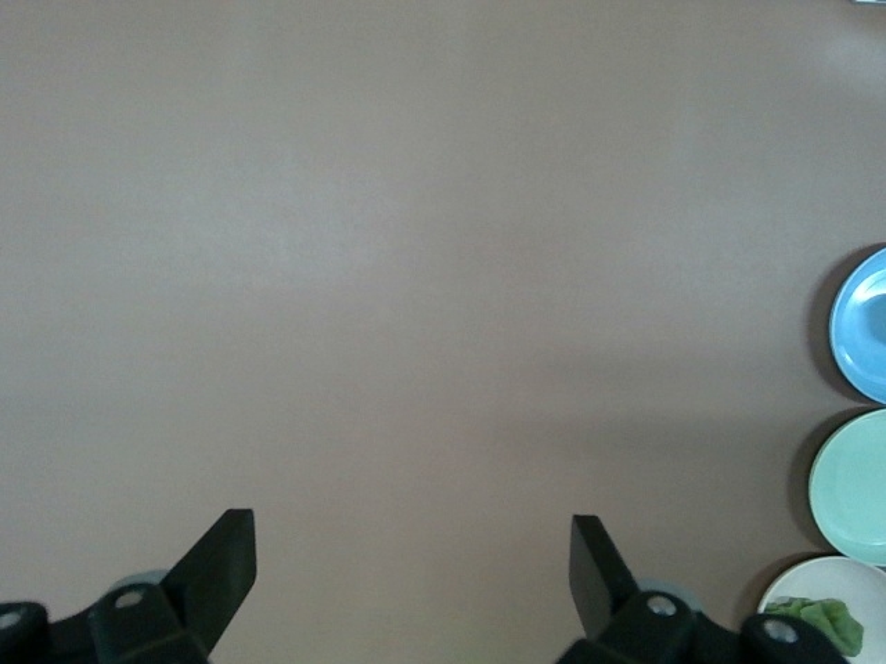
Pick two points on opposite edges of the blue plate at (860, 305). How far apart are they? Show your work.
Actual size ≈ 14.6 cm
Edge pixels: (857, 267), (857, 389)
Size in the image = 389 − 267 = 122 px
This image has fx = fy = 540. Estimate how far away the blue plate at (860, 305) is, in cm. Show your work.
Distance = focal length × actual size / size in the image = 540 × 14.6 / 122 = 64.6 cm
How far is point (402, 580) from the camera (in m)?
0.68
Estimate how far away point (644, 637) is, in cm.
9.5
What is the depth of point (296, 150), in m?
0.63
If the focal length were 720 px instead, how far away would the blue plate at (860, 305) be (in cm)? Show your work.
Distance = focal length × actual size / size in the image = 720 × 14.6 / 122 = 86.2 cm
